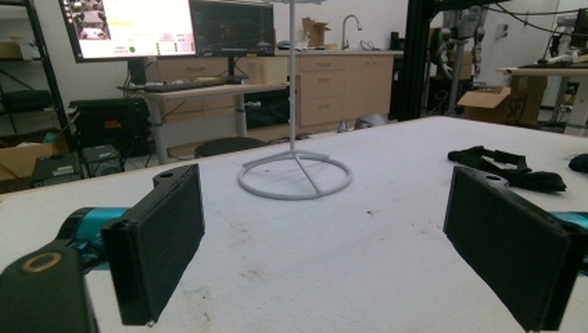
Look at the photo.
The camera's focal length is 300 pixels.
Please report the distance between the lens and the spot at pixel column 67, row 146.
About 2186 mm from the camera.
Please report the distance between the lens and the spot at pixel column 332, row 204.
About 296 mm from the camera.
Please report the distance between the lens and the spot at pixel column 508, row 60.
About 4418 mm from the camera.
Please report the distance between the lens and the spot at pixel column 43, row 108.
About 2262 mm from the camera.
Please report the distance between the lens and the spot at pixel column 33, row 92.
About 2214 mm from the camera.
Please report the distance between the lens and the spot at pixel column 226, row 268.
About 209 mm from the camera.
